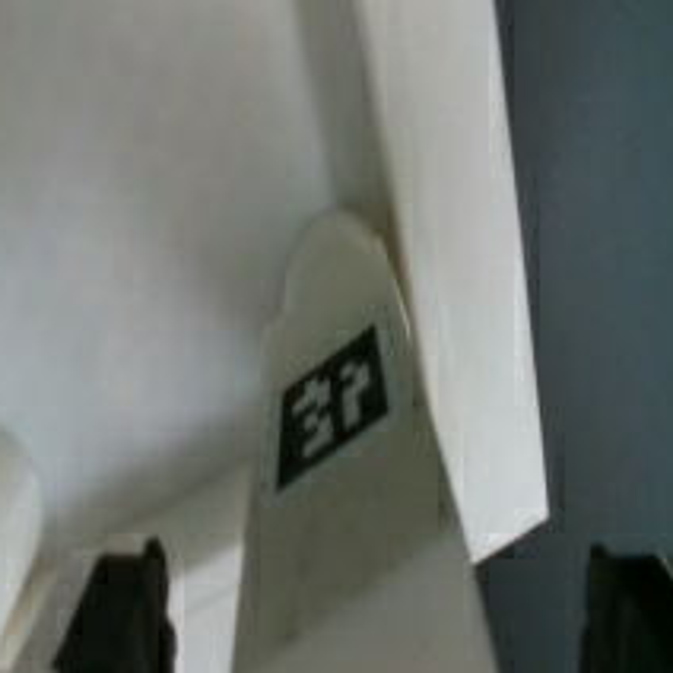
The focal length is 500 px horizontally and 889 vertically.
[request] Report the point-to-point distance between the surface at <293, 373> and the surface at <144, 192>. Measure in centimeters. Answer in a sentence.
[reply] The distance is about 6.6 cm.
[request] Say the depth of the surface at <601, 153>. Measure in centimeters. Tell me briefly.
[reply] About 15.0 cm from the camera.
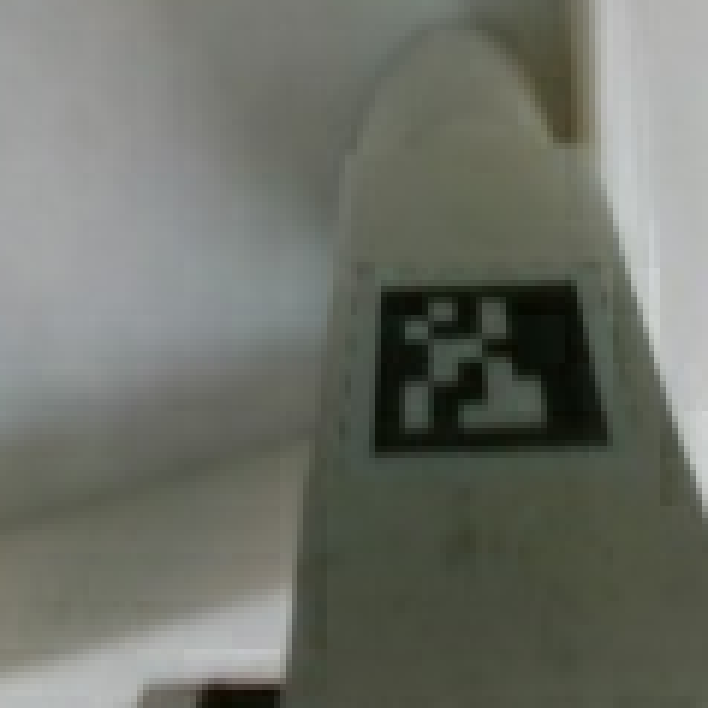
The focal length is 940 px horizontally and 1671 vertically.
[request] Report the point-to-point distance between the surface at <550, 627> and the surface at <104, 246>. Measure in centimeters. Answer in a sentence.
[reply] The distance is about 10.8 cm.
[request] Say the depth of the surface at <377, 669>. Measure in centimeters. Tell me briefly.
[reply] About 6.4 cm from the camera.
